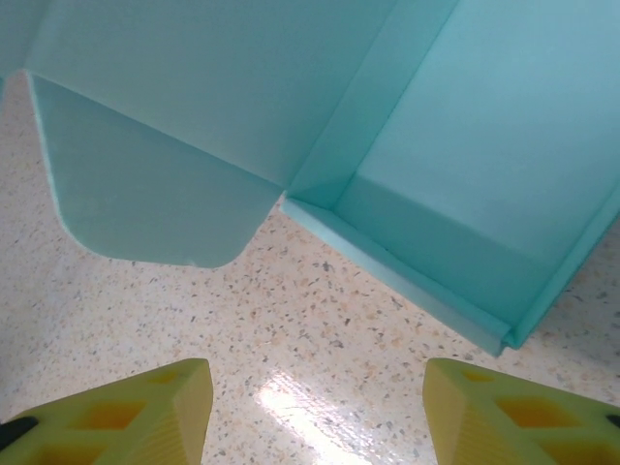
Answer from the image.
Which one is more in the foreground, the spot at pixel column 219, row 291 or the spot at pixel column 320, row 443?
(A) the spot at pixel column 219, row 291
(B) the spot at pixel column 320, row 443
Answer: B
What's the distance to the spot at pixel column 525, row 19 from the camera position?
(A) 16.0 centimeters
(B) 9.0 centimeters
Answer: A
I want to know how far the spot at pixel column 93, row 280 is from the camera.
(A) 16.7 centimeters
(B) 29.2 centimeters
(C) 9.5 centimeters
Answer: B
